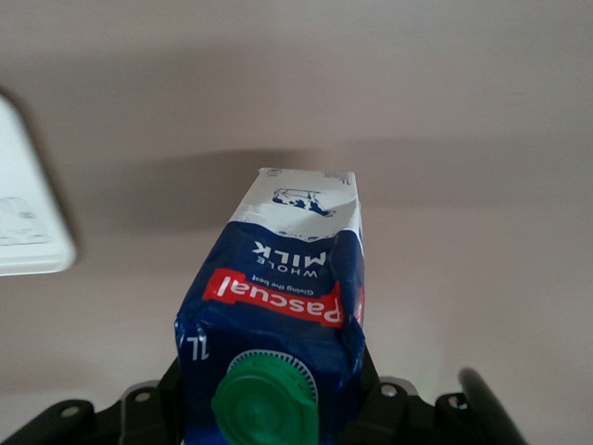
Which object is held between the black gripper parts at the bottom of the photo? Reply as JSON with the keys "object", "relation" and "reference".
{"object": "carton", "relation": "between", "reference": "black gripper parts"}

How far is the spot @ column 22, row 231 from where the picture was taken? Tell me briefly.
I'd say 41.6 cm.

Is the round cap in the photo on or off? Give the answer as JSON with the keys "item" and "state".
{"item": "cap", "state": "on"}

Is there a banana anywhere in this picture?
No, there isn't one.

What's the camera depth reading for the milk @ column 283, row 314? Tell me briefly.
Depth: 13.1 cm.

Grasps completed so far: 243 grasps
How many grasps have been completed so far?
243 grasps

